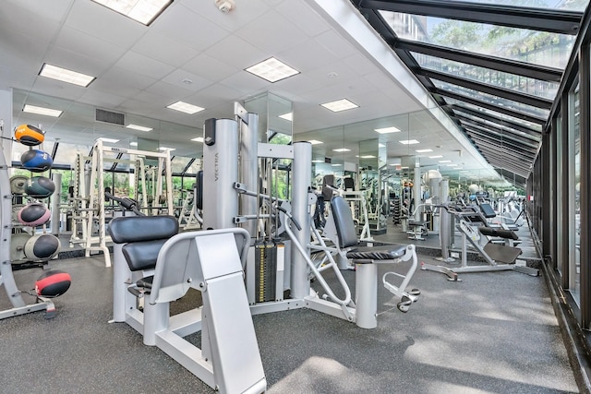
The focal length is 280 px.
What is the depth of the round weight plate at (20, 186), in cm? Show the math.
Edges: (19, 175), (19, 195)
True span ≈ 27.1 cm
Span in the image = 195 - 175 = 20 px
Distance = focal length × true span / span in the image = 280 × 27.1 / 20 = 379.4 cm
